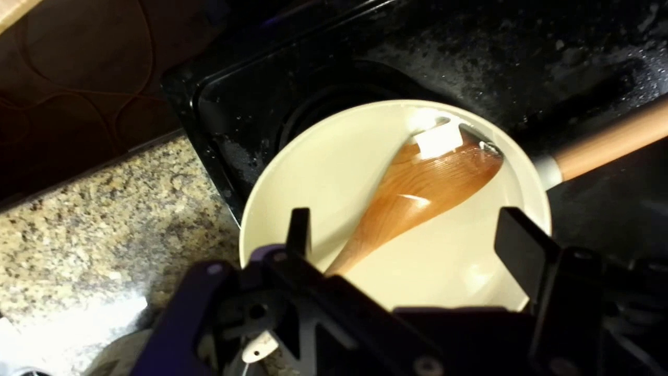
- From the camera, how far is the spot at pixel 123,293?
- Close to 20.5 inches.
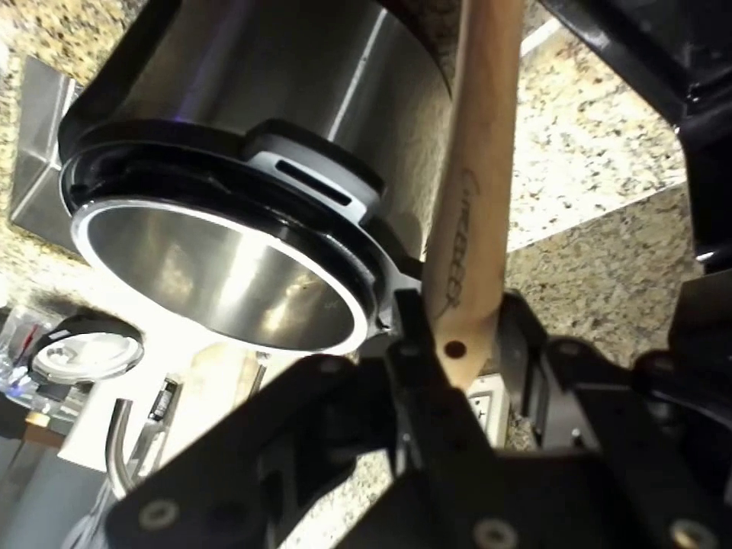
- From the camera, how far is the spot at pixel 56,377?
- Close to 49.6 inches.
